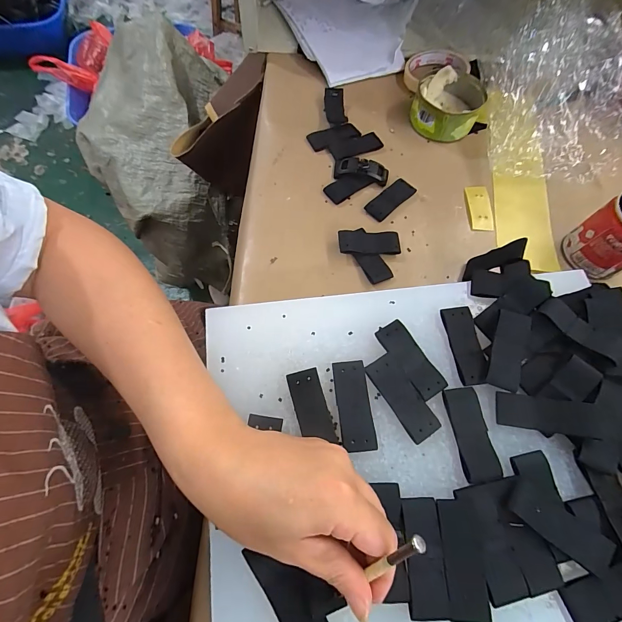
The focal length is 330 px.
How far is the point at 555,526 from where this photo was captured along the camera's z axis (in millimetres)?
225

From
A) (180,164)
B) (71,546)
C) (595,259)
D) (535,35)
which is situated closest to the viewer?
(71,546)

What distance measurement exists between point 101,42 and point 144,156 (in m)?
0.911

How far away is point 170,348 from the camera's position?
0.217 metres

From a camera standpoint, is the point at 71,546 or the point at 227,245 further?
the point at 227,245

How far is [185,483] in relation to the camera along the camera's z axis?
183 millimetres

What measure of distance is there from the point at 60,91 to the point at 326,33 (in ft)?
5.478

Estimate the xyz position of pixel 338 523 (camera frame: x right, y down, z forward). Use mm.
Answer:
(14, 107, 166)

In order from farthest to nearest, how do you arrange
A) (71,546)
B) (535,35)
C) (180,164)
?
(180,164) → (535,35) → (71,546)

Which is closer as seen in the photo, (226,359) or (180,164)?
(226,359)

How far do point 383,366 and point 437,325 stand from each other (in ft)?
0.214

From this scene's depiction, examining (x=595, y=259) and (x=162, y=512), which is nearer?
(x=162, y=512)

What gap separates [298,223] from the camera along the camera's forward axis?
1.203 ft

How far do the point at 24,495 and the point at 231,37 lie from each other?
1.979 metres

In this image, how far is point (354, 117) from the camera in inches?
17.52

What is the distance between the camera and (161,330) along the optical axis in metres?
0.221

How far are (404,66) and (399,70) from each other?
0.011m

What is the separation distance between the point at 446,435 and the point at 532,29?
0.462 m

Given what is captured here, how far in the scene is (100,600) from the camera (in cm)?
26.1

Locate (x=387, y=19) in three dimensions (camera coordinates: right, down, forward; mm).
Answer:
(113, -428, 486)

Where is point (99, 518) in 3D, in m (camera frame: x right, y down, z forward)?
(-0.160, 0.157, 0.251)

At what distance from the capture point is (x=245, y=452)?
0.189m

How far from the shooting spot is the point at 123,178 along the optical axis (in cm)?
79.0
